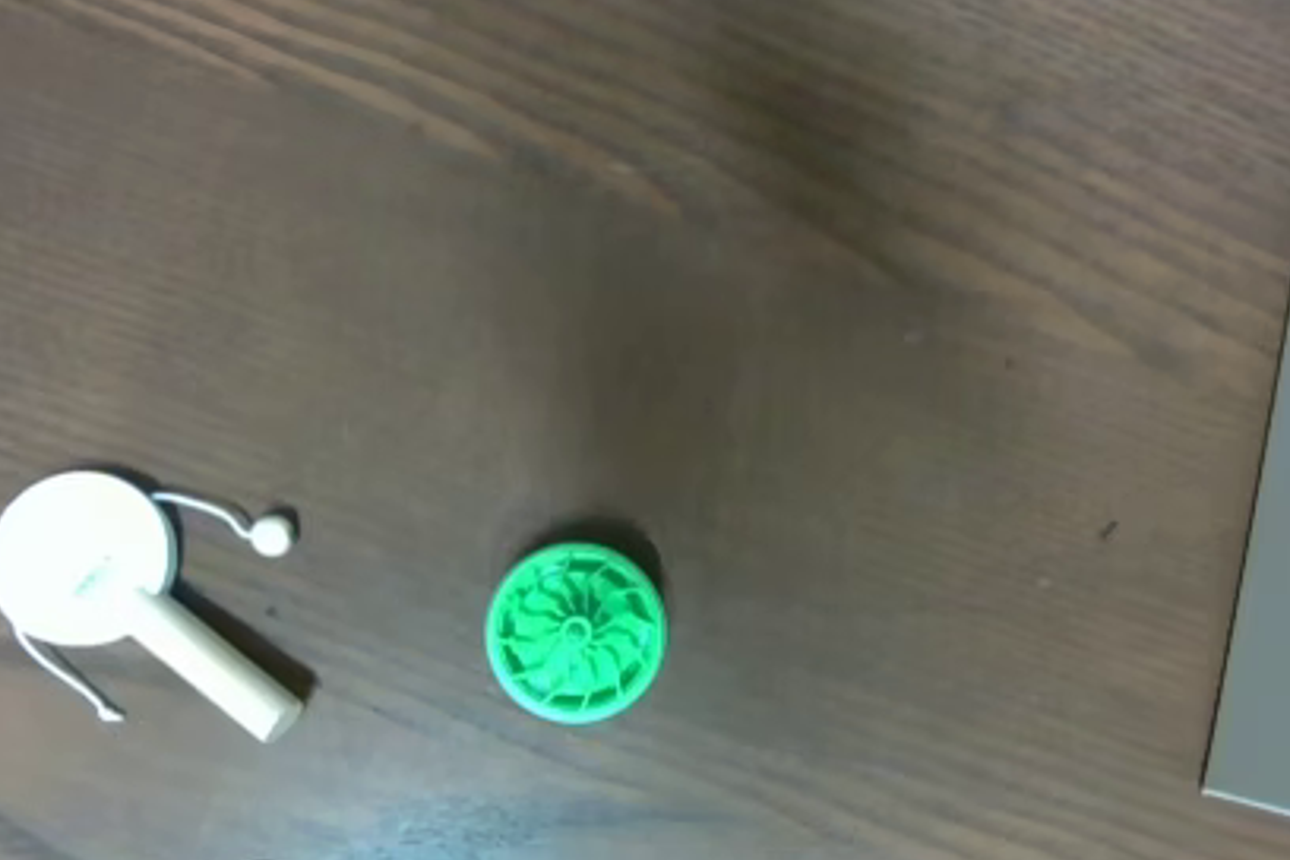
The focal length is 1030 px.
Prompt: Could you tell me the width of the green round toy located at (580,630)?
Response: Looks like 5.3 cm.

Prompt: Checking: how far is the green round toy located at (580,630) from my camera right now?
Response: It's about 29.7 cm away.

